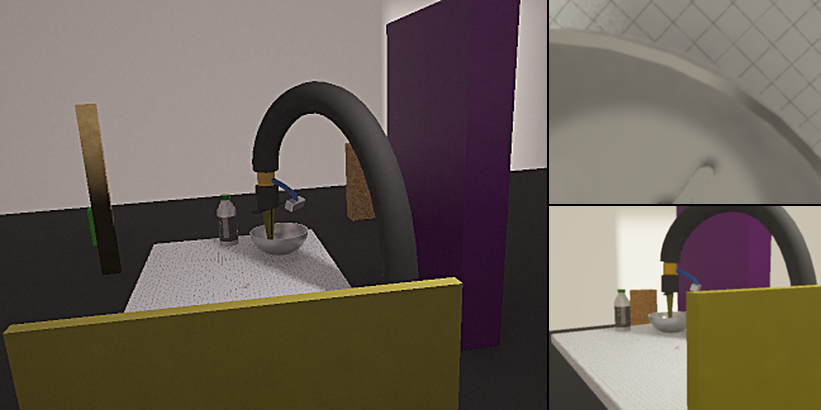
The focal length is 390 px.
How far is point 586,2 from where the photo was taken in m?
0.158

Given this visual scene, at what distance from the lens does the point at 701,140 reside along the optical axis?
0.526 ft

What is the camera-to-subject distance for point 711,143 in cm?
15.9

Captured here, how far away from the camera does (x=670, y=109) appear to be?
156 millimetres

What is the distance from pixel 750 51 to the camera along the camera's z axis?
0.150 metres
